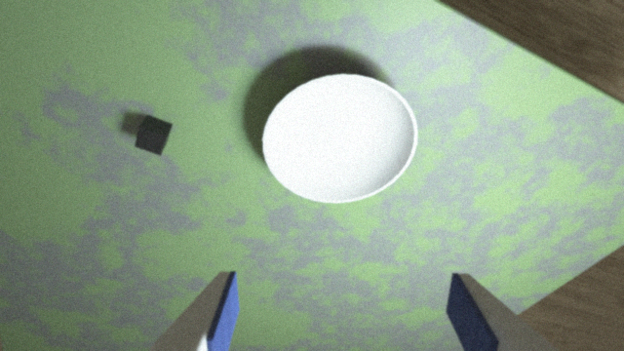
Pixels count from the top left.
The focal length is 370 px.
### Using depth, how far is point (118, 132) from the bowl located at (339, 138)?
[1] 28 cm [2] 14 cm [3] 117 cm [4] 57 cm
1

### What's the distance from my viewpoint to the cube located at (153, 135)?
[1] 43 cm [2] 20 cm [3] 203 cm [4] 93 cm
1

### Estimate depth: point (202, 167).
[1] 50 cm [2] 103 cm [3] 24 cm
1

